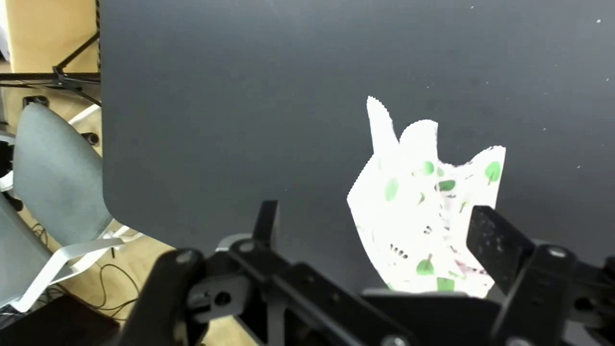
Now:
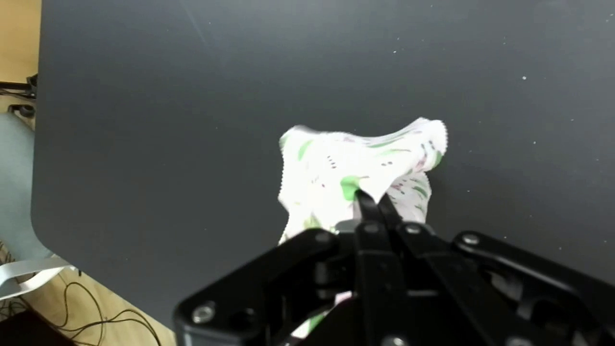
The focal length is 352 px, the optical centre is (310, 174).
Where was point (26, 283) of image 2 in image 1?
[74, 266]
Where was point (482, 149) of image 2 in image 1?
[557, 92]
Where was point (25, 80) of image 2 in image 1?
[51, 70]
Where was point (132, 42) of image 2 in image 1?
[201, 20]
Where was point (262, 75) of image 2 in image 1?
[338, 42]
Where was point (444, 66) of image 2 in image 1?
[521, 18]
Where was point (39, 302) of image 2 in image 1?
[75, 286]
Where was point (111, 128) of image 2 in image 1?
[183, 106]
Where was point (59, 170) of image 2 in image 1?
[131, 150]
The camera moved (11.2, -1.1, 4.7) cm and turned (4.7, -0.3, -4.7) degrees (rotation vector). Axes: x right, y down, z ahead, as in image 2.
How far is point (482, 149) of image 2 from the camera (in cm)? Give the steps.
Match in image 1: (557, 92)
Lens distortion: small
Corrected for the turn = (557, 92) rotated by (-4.7, 0.3, 4.7) degrees = (561, 142)
Shift in x = 561 - 482 = 79 px
Pixels from centre = 561 - 310 = 251 px
Depth = (focal length × move right - pixels from centre × move ahead) / shift = (352 × 11.2 - 251 × 4.7) / 79 = (3942.4 - 1179.7) / 79 = 2762.7 / 79 = 35.0 cm
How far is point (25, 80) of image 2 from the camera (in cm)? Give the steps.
Match in image 1: (51, 70)
Lens distortion: small
Corrected for the turn = (51, 70) rotated by (-4.7, 0.3, 4.7) degrees = (68, 81)
Shift in x = 68 - 25 = 43 px
Pixels from centre = 68 - 310 = -242 px
Depth = (focal length × move right - pixels from centre × move ahead) / shift = (352 × 11.2 - (-242) × 4.7) / 43 = (3942.4 - (-1137.4)) / 43 = 5079.8 / 43 = 118.1 cm
